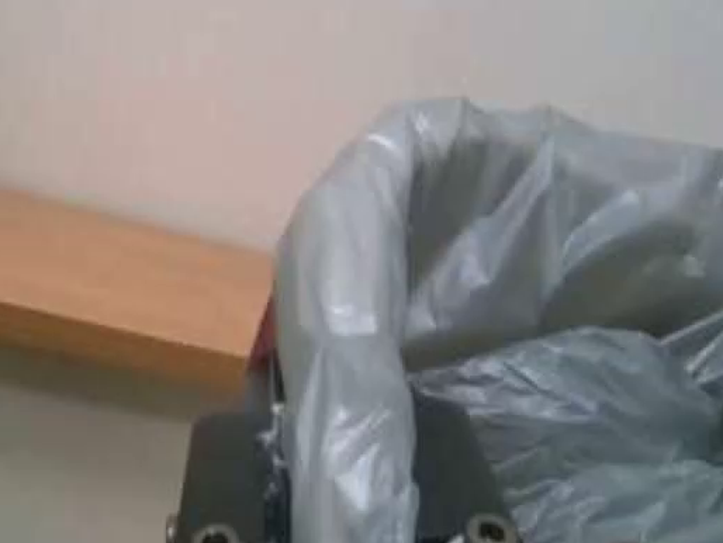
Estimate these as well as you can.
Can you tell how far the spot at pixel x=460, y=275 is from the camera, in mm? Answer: 179 millimeters or so.
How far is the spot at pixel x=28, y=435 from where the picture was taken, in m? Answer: That's 0.300 meters.
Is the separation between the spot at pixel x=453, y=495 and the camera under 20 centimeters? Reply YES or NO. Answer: YES
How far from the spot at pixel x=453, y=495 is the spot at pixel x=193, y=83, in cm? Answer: Looks like 55.2 centimeters.
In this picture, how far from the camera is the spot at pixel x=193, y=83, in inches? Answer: Close to 24.1 inches.
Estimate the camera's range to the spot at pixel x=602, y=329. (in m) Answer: Its depth is about 0.192 meters.
